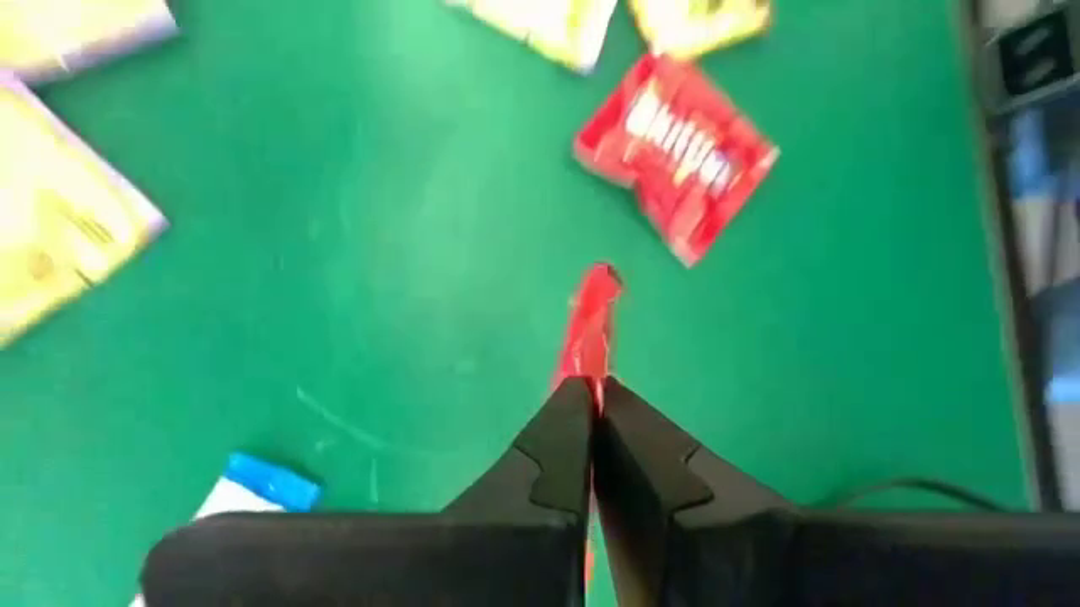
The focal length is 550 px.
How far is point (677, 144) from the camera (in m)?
0.257
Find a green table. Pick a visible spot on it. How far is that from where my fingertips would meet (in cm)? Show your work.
Where the fingertips would meet: pixel (594, 404), depth ≈ 11.0 cm
Green table: pixel (390, 287), depth ≈ 22.7 cm
Forward = object depth - fingertip depth = 22.7 - 11.0 = 11.7 cm
Right of the fingertips ≈ -7.3 cm
Down from the fingertips ≈ -2.8 cm
Distance = sqrt(forward^2 + right^2 + down^2) = sqrt(11.7^2 + (-7.3)^2 + (-2.8)^2) = 14.1 cm
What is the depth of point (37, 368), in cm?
19.3
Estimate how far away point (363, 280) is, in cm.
22.4
